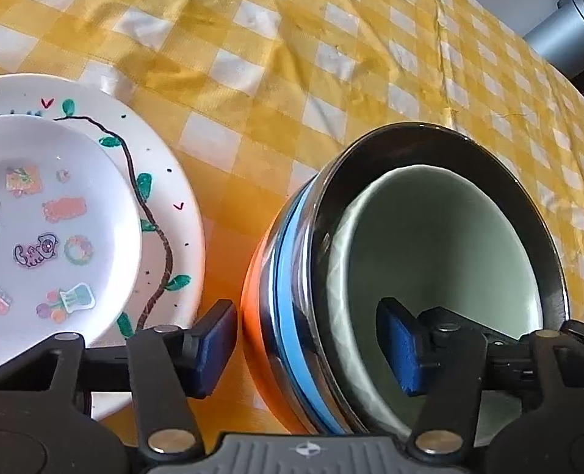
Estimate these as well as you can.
- Quick one: the surface at (565,42) or the surface at (38,404), which is farther out from the camera?
- the surface at (565,42)
- Quick one: the surface at (99,82) or the surface at (494,46), which is farther out from the camera?
- the surface at (494,46)
- Quick one: the surface at (47,97) or the surface at (325,56), which is farther out from the camera?
- the surface at (325,56)
- i need the depth for the surface at (143,278)
A rough figure will do. Spell it out.
- sixteen centimetres
